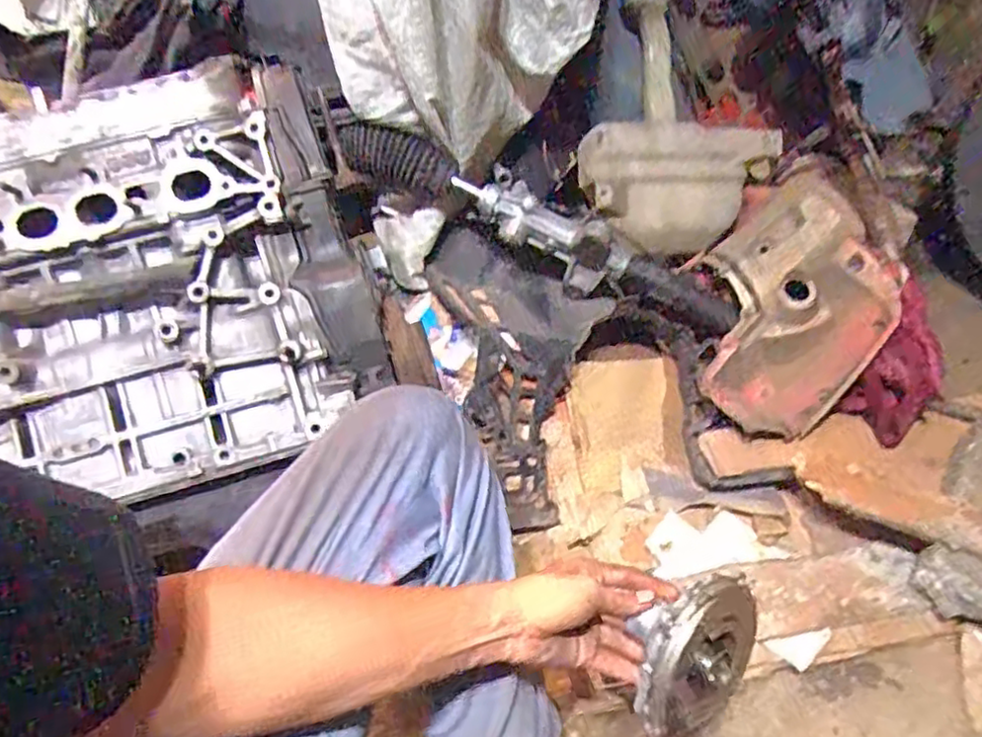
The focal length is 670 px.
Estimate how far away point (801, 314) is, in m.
0.895
